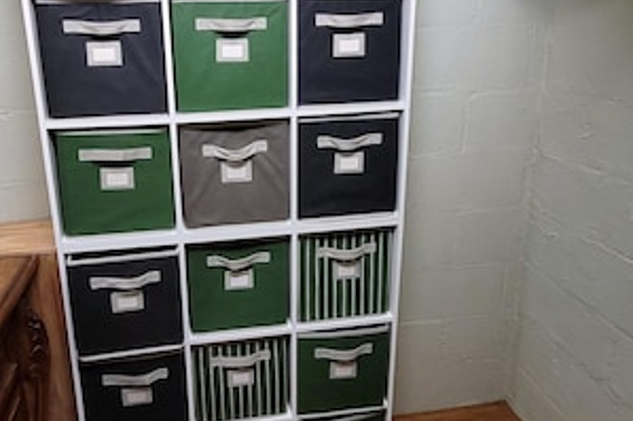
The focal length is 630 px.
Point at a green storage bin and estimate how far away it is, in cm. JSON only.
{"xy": [115, 180], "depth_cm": 143.1}
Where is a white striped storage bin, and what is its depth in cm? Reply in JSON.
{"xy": [242, 379], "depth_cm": 163.2}
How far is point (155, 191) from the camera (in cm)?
145.1
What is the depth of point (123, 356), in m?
1.533
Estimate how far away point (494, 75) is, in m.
1.810
